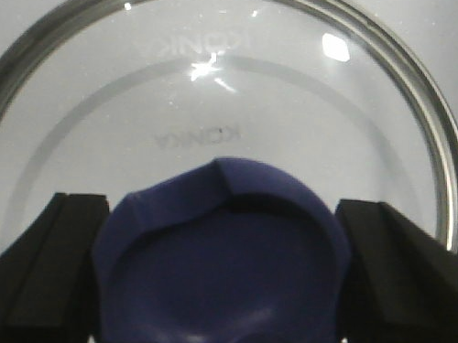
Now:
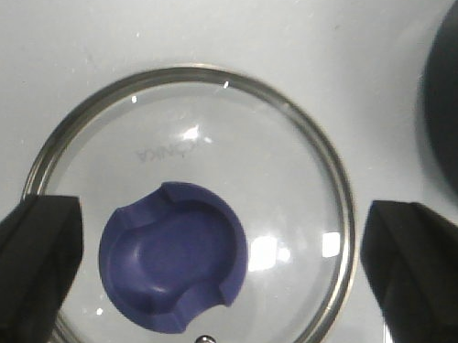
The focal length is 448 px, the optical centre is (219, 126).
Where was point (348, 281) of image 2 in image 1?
hidden
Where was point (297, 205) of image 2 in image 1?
hidden
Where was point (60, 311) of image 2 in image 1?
hidden
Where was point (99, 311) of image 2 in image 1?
hidden
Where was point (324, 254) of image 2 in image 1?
hidden
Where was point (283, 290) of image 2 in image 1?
hidden
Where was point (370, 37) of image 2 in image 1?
out of view
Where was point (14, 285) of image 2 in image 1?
on the gripper
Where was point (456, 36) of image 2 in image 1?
out of view
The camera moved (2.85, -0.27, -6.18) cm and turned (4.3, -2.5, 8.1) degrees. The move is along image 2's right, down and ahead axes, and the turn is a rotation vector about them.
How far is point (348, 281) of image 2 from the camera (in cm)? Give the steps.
In image 1: hidden, so can't triangulate
Estimated depth: about 23.3 cm
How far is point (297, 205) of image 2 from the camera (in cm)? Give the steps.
In image 1: hidden, so can't triangulate
Estimated depth: about 23.7 cm
